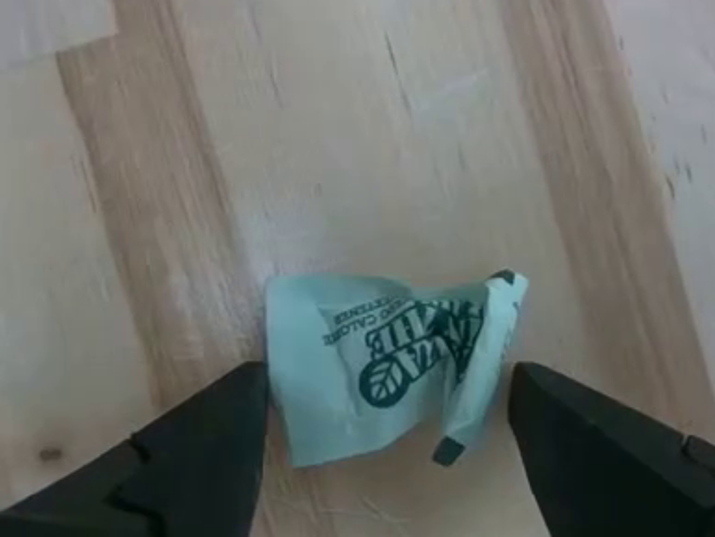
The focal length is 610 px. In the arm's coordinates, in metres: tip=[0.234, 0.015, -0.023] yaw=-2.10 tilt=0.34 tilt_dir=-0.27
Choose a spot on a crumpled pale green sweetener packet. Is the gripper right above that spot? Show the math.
Crumpled pale green sweetener packet: pixel (393, 378)
Spot straight below the gripper: (406, 394)
Gap right in the picture: about -0.002 m
Gap up in the picture: about 0.003 m
Picture right, in the arm's axes = (cos(yaw), sin(yaw)) = (cos(-2.10), sin(-2.10)) = (-0.505, -0.863)
Picture up, in the arm's axes = (-sin(yaw), cos(yaw)) = (0.863, -0.505)
Move = gap right * picture right + gap up * picture up = -0.002 * (-0.505, -0.863) + 0.003 * (0.863, -0.505) = (0.004, 0.000) m
New position = tip + move = (0.234, 0.015) + (0.004, 0.000) = (0.238, 0.015) m
Length of the move = sqrt(0.004^2 + 0.000^2) = 0.004 m
Lined up (within 0.02 m)? 0.004 < 0.02, so yes
